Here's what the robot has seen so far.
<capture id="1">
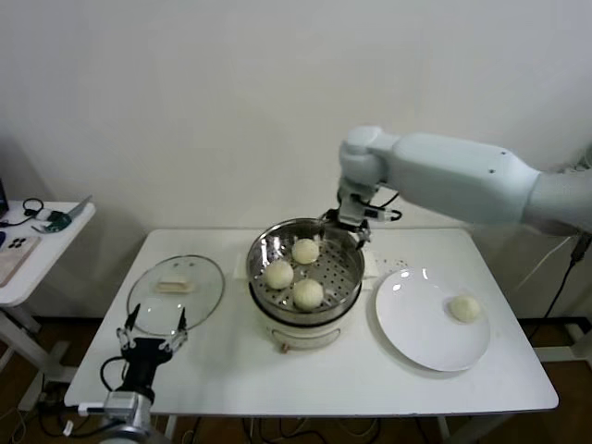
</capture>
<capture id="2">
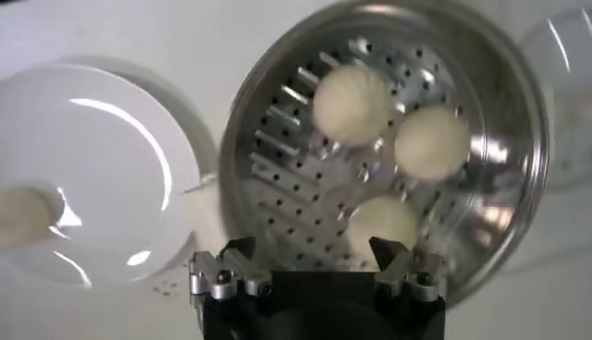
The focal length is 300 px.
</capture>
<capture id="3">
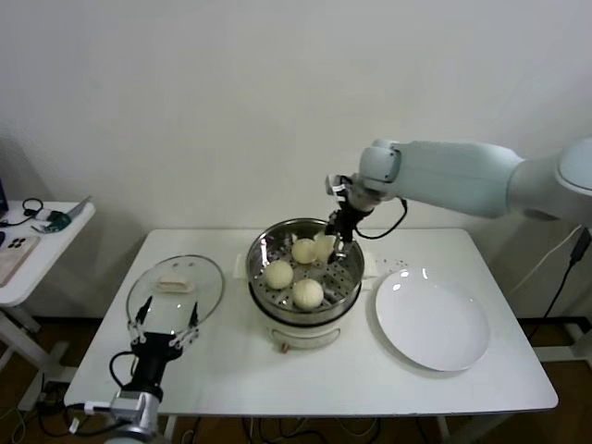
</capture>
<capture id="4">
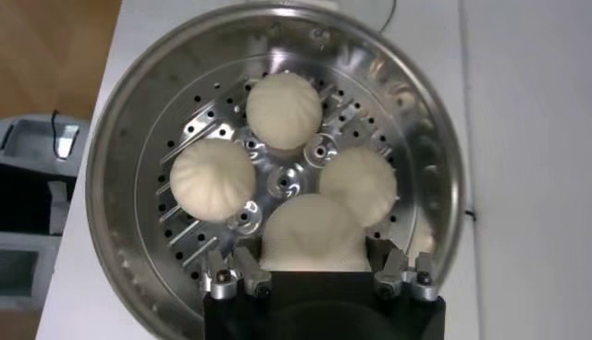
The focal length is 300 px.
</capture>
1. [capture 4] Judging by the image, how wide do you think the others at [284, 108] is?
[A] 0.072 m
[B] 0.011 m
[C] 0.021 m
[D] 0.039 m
[A]
